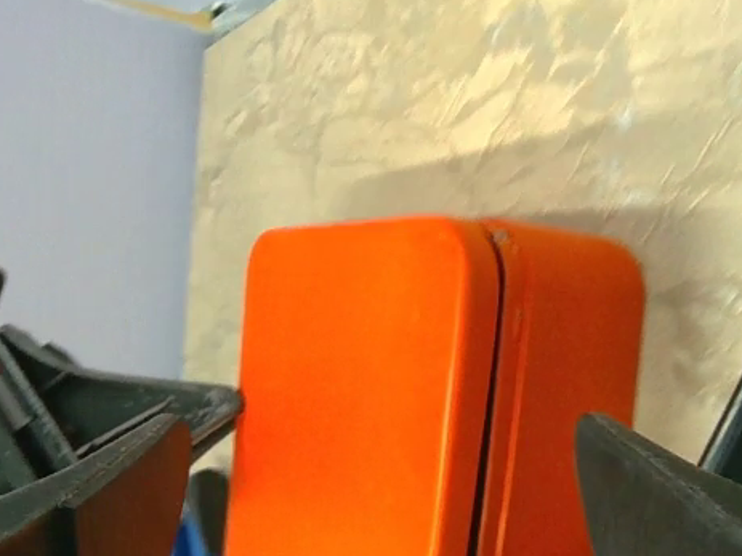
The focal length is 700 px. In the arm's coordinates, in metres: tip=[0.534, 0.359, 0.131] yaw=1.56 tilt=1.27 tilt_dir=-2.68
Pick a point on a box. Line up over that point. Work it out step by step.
Box: at (401, 471)
Spot straight below the gripper: (685, 430)
Error right in the image ~ -0.050 m
Error up in the image ~ -0.013 m
Image right, in the arm's axes = (cos(yaw), sin(yaw)) = (cos(1.56), sin(1.56)) = (0.011, 1.000)
Image up, in the arm's axes = (-sin(yaw), cos(yaw)) = (-1.000, 0.011)
Move = error right * image right + error up * image up = -0.050 * (0.011, 1.000) + (-0.013) * (-1.000, 0.011) = (0.012, -0.050) m
New position = tip + move = (0.534, 0.359) + (0.012, -0.050) = (0.546, 0.309) m
Length of the move = sqrt(0.012**2 + (-0.050)**2) = 0.051 m
Lined up to begin with (within 0.02 m)? 0.051 >= 0.02, so no
